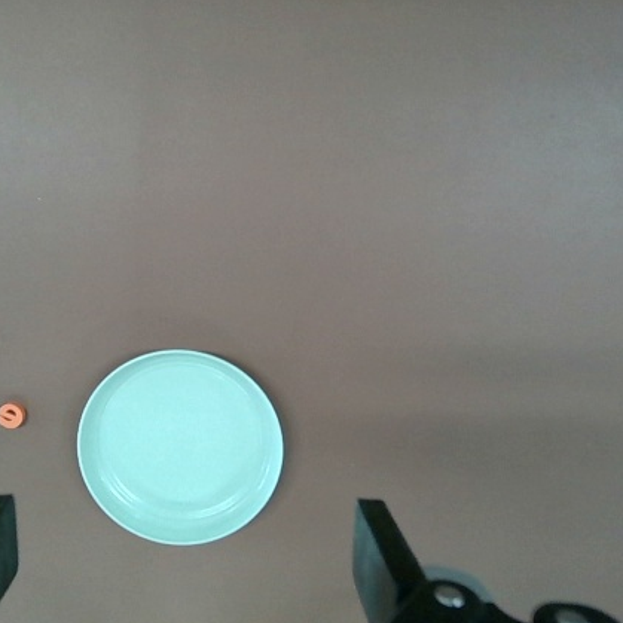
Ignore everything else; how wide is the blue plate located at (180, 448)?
197 millimeters.
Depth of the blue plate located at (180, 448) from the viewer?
570 millimeters.
